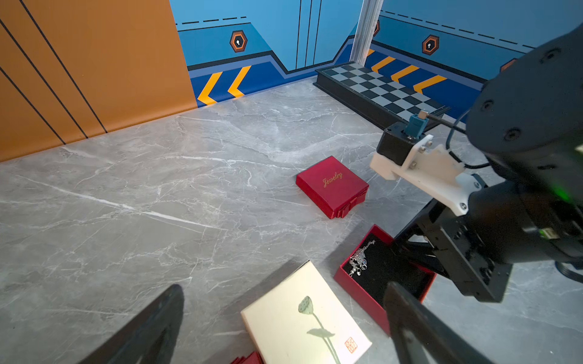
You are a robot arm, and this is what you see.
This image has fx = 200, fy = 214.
the red box at <337, 190> less than 6 inches from the end effector fingertips
Reply YES or NO.
NO
